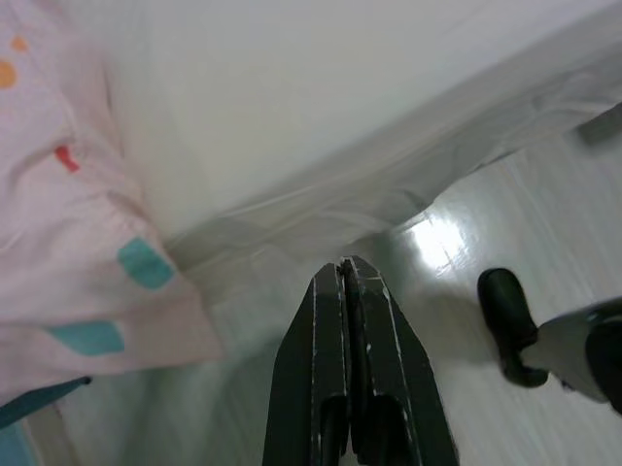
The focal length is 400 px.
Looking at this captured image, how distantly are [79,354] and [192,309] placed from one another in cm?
7.9

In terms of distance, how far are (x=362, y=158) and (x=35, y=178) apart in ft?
0.65

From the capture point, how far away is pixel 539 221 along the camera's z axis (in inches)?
26.06

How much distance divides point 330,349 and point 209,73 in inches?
9.80

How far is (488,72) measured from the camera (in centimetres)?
25.7

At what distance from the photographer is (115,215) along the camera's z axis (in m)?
0.23

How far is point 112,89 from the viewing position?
0.899 ft

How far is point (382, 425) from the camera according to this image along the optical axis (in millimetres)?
66

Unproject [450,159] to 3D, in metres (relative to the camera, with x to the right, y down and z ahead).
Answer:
(0.120, -0.064, 0.349)

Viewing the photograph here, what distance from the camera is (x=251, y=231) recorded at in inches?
11.99

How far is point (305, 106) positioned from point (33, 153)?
16.0 centimetres

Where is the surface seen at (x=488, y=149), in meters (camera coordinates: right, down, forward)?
(0.165, -0.079, 0.373)

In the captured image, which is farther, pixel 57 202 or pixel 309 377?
pixel 57 202

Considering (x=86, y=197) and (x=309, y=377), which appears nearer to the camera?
(x=309, y=377)

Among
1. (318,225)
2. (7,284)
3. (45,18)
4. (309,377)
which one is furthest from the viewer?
(318,225)

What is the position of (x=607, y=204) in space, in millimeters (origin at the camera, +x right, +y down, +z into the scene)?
(494, -47, 660)

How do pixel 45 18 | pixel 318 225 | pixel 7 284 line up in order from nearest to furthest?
pixel 7 284, pixel 45 18, pixel 318 225

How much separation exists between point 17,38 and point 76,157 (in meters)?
0.08

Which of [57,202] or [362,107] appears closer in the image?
[57,202]

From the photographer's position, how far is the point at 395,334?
0.07 m

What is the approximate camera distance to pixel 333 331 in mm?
76

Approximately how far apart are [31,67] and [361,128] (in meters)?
0.20

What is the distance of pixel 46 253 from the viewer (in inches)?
8.22
